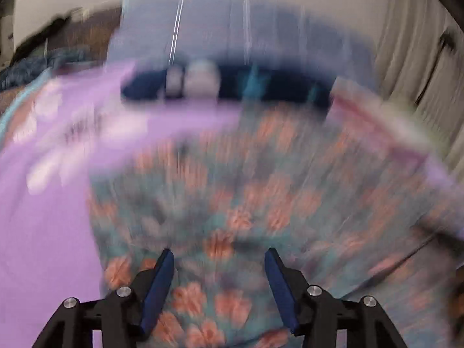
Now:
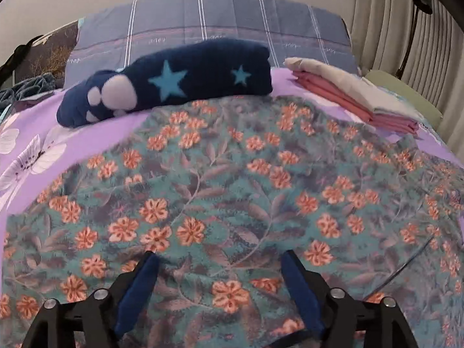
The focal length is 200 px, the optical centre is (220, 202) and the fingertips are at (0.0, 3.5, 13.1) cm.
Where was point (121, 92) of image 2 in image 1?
[207, 77]
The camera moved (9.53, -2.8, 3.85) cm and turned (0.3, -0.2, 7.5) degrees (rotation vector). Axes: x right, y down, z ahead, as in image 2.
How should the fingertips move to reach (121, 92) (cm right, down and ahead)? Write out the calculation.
In image 1: (207, 77)
Lens distortion: too large to triangulate
Depth by eye ~ 22.4 cm
Right of the camera ~ -14.0 cm
Down from the camera ~ -15.6 cm
From the fingertips = (right, down, depth) - fingertips = (-14.0, -15.6, 22.4) - (0.0, 3.5, 13.1) = (-14.0, -19.1, 9.3) cm
If I closed now, would that point be between the fingertips? no
